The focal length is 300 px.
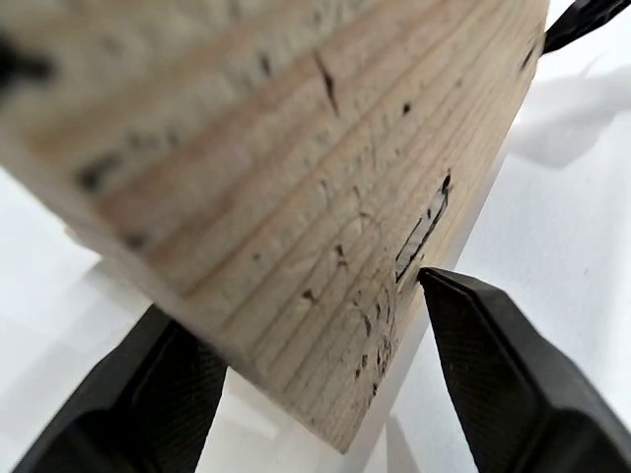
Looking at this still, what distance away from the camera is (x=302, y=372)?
2.53 inches

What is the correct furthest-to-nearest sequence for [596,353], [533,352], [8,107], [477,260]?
[477,260]
[596,353]
[533,352]
[8,107]

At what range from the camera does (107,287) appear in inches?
7.63

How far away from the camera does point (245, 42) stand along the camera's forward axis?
0.04 meters

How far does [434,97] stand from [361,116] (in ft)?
0.10

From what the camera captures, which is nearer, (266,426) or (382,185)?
(382,185)

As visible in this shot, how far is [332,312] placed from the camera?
0.219 ft

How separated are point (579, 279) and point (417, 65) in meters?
0.13

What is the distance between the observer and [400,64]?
62 mm

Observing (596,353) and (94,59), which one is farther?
(596,353)

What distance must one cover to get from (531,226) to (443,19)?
0.436 feet

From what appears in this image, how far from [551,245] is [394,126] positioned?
0.14m

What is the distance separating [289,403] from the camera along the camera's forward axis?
6.5cm

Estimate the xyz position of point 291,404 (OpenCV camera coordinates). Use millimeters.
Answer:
(-7, 32, 65)

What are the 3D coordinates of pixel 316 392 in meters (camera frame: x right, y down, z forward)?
(-0.002, 0.033, 0.071)

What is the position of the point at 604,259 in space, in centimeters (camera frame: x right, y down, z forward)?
(13.5, 0.2, 14.4)

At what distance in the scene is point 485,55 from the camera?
3.68 inches

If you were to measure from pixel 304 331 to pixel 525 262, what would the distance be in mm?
139

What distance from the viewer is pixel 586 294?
5.32 inches

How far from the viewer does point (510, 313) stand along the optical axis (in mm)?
64

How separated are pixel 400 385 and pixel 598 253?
11.9cm

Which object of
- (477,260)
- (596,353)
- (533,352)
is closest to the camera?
(533,352)

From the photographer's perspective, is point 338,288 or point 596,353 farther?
point 596,353
